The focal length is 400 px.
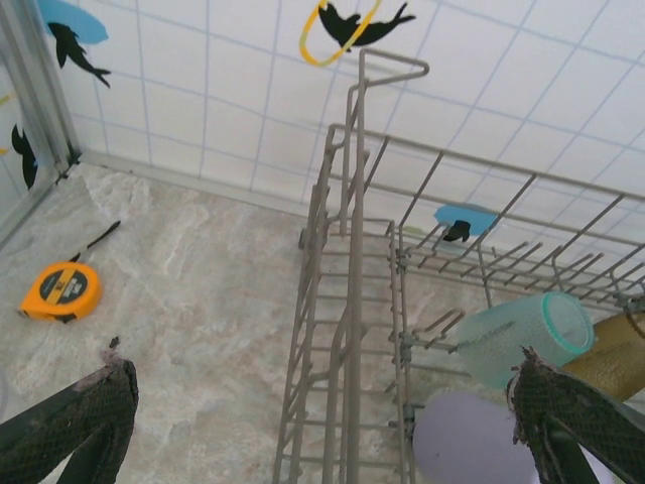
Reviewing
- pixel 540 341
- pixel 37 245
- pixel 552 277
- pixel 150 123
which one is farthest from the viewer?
pixel 552 277

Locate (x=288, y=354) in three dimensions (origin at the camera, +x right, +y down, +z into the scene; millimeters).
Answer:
(-34, 115, 413)

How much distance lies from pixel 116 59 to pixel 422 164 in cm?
38.4

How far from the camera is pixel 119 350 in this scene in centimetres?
37.8

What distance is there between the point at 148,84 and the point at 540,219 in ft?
1.77

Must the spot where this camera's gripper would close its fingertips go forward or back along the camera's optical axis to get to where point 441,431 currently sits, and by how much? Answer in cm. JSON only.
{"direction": "forward", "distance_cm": 21.8}

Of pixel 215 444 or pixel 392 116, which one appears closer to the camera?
pixel 215 444

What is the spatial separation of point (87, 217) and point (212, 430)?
0.29 meters

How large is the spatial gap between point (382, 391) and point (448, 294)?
16.8cm

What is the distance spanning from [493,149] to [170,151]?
0.42 m

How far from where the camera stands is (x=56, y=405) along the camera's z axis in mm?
70

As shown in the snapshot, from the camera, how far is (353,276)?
0.19 metres

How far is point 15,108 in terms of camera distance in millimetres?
458

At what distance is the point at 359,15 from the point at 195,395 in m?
0.40

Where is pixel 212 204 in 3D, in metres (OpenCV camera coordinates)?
(-0.143, -0.052, 0.516)

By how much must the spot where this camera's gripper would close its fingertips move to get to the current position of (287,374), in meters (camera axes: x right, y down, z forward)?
(-0.035, 0.098, 0.301)

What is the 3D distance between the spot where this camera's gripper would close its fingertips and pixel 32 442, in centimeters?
5.8

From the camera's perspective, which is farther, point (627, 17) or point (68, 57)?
point (68, 57)

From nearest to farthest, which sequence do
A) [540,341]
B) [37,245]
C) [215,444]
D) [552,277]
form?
[540,341] < [215,444] < [37,245] < [552,277]

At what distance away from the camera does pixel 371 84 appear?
0.43 meters

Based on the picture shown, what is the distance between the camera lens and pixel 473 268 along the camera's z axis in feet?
1.68

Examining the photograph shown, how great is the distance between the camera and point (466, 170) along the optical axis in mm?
502

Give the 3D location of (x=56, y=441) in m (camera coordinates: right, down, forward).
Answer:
(-0.046, 0.034, 0.068)

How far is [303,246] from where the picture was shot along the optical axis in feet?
1.53

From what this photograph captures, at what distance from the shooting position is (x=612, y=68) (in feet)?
1.27

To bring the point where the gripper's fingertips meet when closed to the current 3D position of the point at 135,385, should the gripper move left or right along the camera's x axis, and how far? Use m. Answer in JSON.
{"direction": "left", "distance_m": 0.047}

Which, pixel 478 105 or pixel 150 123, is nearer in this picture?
pixel 478 105
